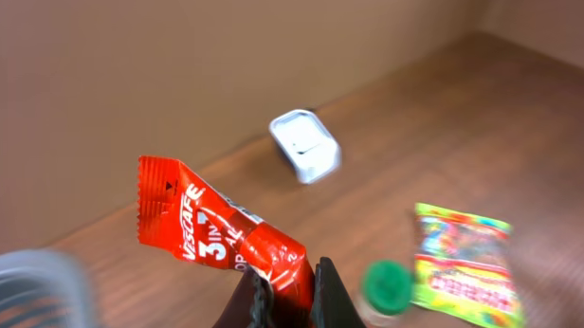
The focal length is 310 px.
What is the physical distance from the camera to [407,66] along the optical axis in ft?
2.75

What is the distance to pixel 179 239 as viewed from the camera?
0.310 ft

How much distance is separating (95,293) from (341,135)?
0.55 m

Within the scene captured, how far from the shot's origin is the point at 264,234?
0.08 meters

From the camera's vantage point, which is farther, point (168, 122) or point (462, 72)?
point (462, 72)

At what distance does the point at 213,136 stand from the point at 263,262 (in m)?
0.56

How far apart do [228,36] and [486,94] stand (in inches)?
24.84

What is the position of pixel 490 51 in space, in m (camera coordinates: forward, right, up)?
(0.860, 0.561, 0.317)

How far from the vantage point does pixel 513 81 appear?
77.1 cm

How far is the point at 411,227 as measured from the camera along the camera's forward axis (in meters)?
0.53

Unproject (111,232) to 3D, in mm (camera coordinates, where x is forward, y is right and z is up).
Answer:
(564, -333, -127)

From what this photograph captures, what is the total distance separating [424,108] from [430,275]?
41.0 centimetres

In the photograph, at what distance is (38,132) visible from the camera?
42.5 centimetres

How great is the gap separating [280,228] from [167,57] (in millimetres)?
333

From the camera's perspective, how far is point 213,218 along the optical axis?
8.7 centimetres

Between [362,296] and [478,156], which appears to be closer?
[362,296]

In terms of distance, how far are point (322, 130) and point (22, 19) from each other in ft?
1.48

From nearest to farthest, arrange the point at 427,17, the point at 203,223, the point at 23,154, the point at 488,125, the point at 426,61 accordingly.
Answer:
the point at 203,223
the point at 23,154
the point at 488,125
the point at 427,17
the point at 426,61

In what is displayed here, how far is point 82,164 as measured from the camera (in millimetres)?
492

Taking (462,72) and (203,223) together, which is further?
(462,72)

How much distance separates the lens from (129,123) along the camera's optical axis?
49.5 cm

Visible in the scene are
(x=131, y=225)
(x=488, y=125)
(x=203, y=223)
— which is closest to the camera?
(x=203, y=223)

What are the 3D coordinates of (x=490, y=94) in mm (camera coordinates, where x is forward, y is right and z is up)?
(744, 485, 170)
